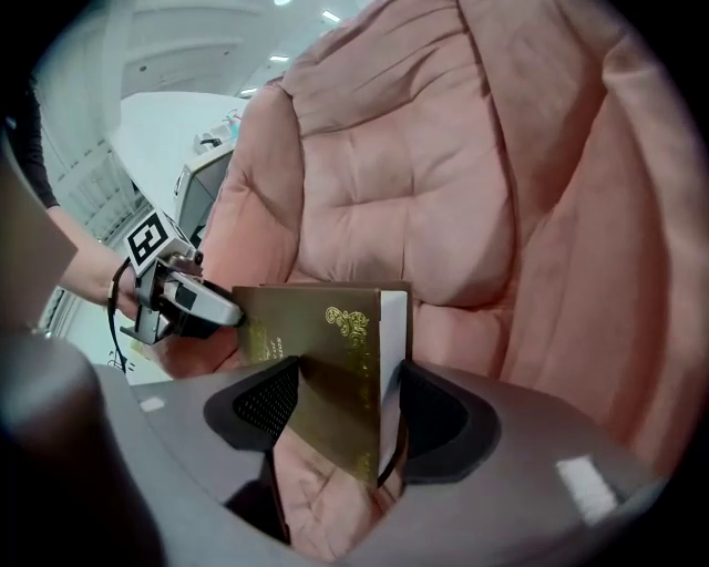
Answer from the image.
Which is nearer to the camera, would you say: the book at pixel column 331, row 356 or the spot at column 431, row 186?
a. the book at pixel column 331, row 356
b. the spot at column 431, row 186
a
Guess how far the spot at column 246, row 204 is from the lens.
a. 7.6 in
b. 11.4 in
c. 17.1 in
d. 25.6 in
b
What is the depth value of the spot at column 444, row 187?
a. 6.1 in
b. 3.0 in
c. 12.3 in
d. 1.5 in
a
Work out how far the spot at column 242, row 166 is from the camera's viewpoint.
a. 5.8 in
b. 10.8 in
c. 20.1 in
b
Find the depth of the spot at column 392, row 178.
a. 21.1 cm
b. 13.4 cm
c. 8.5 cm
a
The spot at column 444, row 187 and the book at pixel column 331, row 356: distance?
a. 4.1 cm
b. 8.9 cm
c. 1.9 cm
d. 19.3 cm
d
